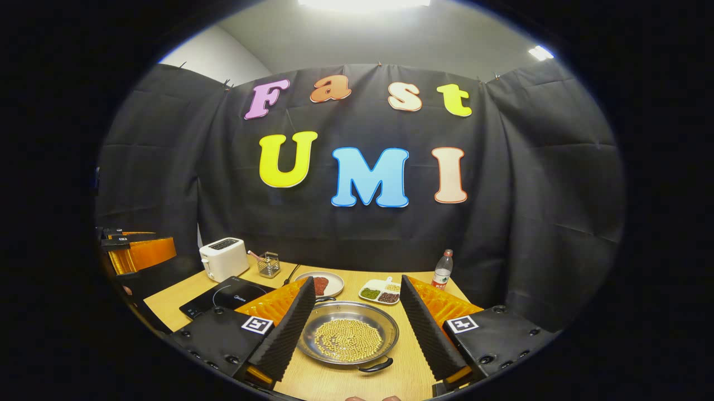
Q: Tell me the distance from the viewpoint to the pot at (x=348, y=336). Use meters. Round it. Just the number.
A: 0.38
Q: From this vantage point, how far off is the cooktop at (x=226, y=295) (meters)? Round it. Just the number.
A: 0.39
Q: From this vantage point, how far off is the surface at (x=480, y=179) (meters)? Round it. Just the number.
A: 0.73
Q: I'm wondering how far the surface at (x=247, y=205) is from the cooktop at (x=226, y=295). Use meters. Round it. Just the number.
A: 0.59
